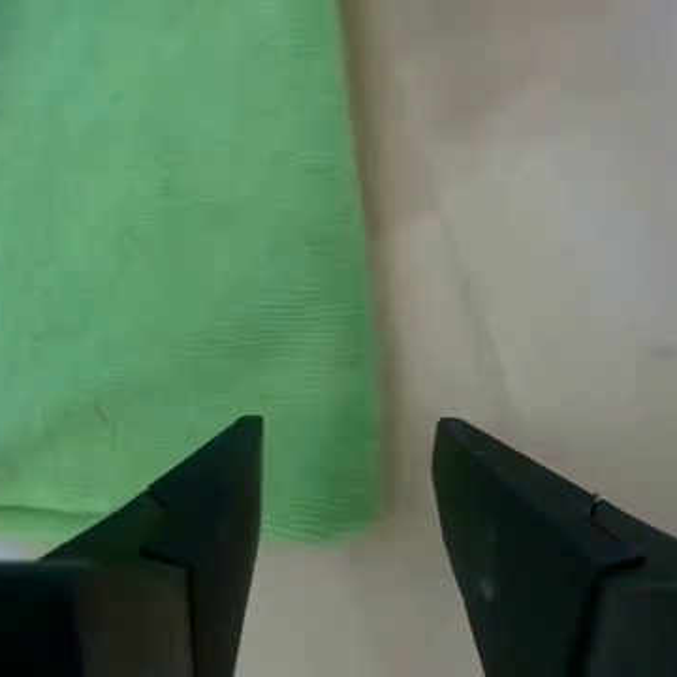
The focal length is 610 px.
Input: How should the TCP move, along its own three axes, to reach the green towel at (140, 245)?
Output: left: 0.055 meters, then up: 0.022 meters, then forward: 0.078 meters
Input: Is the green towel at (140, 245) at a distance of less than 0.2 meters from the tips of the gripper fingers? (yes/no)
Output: yes
